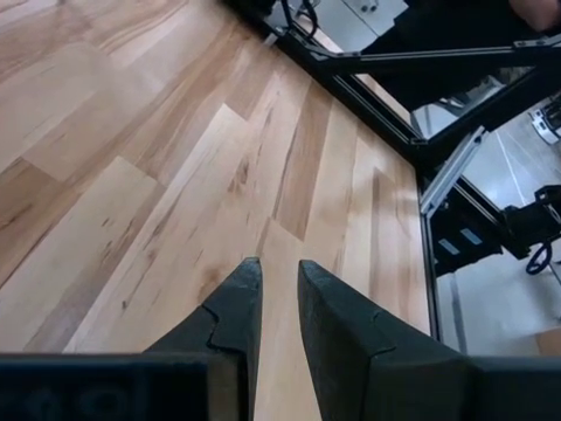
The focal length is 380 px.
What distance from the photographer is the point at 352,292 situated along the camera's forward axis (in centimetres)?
8.5

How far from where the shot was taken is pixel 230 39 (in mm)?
480

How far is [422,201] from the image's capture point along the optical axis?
22.92 inches

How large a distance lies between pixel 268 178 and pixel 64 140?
189 millimetres

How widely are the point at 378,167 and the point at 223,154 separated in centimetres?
27.8

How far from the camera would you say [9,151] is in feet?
0.74

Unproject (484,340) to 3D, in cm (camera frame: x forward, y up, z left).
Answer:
(261.9, -87.1, -135.5)

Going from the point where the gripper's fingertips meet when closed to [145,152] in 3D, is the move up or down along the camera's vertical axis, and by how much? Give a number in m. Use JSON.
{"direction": "up", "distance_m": 0.067}

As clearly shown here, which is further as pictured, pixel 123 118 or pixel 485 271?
pixel 485 271

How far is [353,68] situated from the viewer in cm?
56.8

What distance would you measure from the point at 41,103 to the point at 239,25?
33.0 cm

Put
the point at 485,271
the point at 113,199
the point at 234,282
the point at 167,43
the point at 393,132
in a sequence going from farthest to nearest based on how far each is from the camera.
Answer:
the point at 485,271
the point at 393,132
the point at 167,43
the point at 113,199
the point at 234,282

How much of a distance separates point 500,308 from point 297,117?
124.63 inches

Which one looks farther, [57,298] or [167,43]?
[167,43]

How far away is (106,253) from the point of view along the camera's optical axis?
23.5 centimetres

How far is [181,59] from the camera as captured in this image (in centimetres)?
39.1

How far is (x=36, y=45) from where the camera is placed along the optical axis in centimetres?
28.1

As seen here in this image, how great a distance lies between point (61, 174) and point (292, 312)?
7.96 inches

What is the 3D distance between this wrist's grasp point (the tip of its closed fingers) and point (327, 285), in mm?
24

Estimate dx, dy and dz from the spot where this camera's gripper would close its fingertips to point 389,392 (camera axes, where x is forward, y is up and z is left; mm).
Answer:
(-56, -5, -14)

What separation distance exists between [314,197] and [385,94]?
0.41 metres

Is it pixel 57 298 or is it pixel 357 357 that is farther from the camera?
pixel 57 298

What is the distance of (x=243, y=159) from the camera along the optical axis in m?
0.37

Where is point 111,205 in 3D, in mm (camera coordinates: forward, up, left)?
(254, 4, 118)

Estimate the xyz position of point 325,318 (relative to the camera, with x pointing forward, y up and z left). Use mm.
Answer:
(80, -23, -9)

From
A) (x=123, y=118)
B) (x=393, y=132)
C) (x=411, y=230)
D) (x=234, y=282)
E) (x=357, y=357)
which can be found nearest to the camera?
(x=357, y=357)

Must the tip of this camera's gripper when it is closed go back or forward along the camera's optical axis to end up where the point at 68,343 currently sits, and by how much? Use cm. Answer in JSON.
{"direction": "forward", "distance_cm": 8.6}
